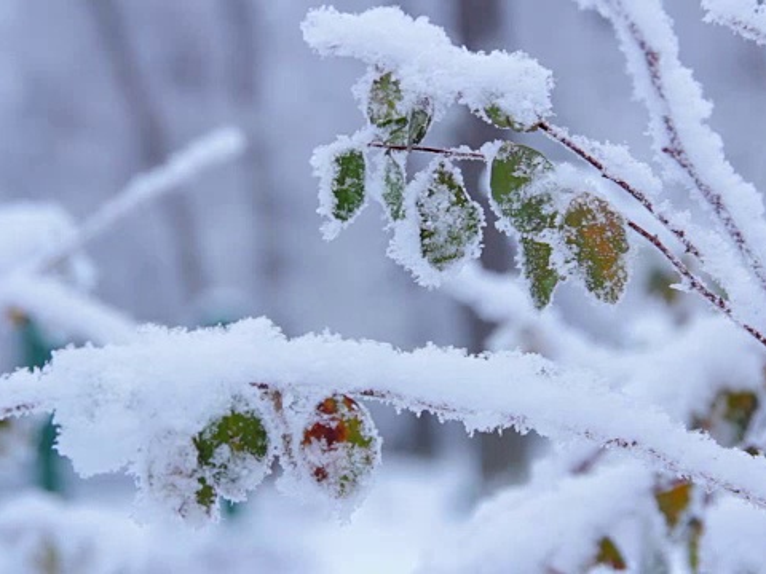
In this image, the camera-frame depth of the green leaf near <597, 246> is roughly 38.8 cm.
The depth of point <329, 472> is 39.4 cm.
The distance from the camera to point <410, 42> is 38.9 cm.
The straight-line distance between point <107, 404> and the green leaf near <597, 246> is 12.2 cm.
